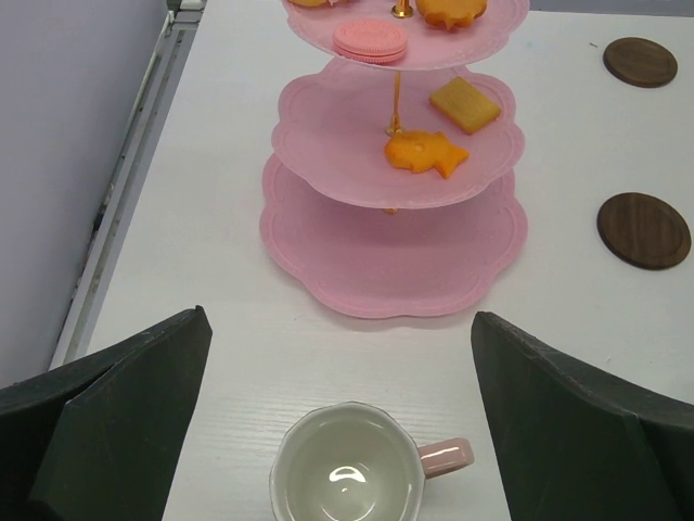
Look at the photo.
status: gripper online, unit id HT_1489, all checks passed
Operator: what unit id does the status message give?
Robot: the unit id is HT_1489.
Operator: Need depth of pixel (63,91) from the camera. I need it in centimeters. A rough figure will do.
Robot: ~46 cm.
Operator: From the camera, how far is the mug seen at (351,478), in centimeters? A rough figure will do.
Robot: ~29 cm.
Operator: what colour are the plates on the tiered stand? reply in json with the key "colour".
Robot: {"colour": "pink"}
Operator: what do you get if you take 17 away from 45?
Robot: you get 28
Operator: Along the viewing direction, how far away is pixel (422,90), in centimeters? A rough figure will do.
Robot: ~41 cm.
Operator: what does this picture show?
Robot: it shows a robot gripper's view of a white table with a tiered stand of snack-like pieces, a cup and two round coaster-like discs.
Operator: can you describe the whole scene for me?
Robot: a pink tiered stand with scalloped plates sits on a white table, holding a few biscuit-like pieces, including a fish-shaped one. a cup with a pinkish handle is in front of it, and two round dark brown discs lie off to the right. two dark gripper fingers reach in from the bottom corners.
